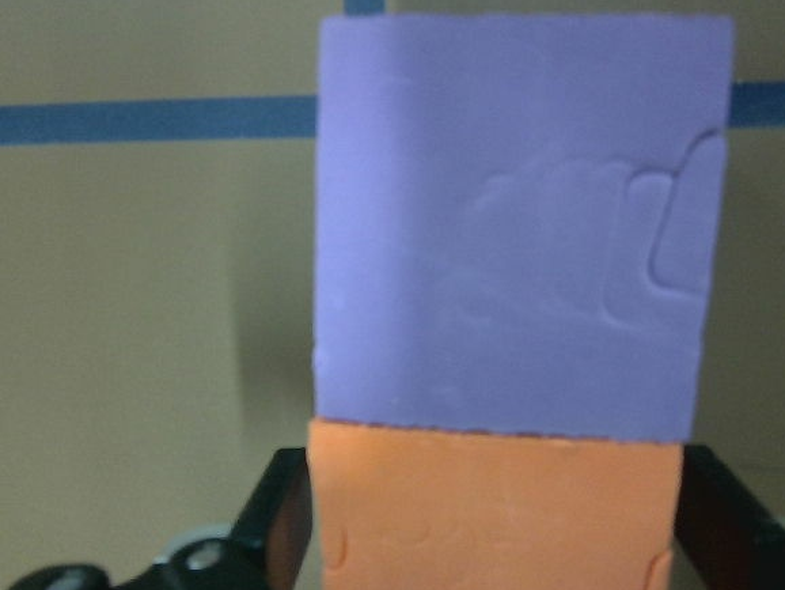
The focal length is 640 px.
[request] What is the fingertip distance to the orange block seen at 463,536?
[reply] 0.062 meters.
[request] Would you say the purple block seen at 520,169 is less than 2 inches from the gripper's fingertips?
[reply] No.
